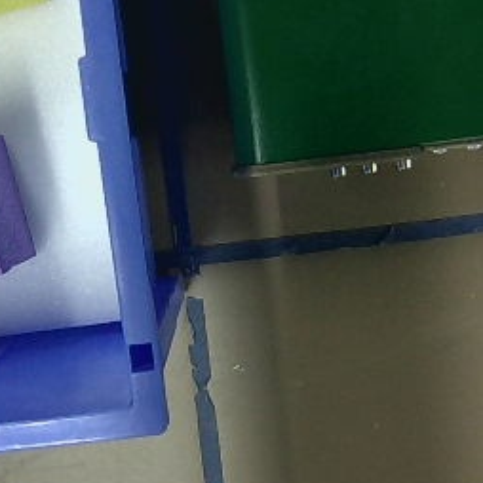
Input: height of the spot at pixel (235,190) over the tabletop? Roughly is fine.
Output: 0 centimeters
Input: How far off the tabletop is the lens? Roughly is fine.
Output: 45 centimeters
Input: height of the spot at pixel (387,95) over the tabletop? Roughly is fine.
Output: 7 centimeters
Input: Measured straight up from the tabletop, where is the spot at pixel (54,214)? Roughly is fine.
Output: 3 centimeters
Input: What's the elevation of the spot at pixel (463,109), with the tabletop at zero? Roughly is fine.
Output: 7 centimeters
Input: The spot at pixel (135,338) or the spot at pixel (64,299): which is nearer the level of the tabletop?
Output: the spot at pixel (64,299)
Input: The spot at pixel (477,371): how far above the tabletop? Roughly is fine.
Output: 0 centimeters
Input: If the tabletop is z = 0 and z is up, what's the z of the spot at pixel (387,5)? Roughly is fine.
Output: 7 centimeters
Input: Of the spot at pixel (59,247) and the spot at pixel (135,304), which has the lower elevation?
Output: the spot at pixel (59,247)
